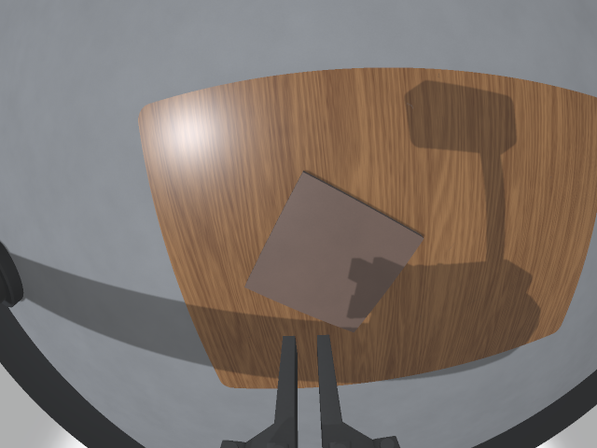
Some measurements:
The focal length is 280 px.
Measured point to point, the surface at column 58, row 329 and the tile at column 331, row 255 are 341 mm apart.
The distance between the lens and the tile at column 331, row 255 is 172 mm.
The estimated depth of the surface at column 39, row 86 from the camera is 143 mm.
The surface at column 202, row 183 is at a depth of 166 mm.
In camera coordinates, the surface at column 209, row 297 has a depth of 196 mm.
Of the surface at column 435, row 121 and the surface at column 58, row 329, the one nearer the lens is the surface at column 435, row 121.
